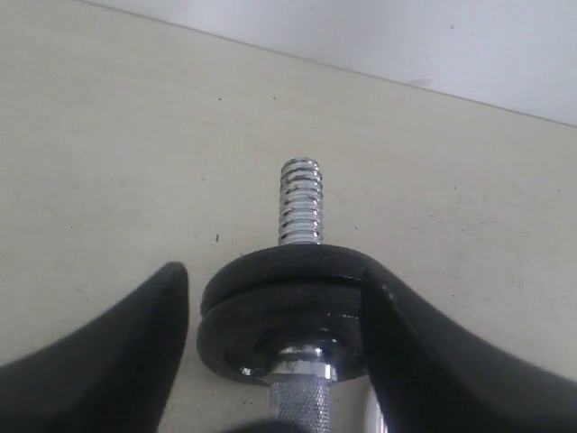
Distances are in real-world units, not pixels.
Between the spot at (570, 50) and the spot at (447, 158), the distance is 13 centimeters.
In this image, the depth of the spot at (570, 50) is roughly 38 centimeters.
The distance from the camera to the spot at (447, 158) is 39 centimeters.
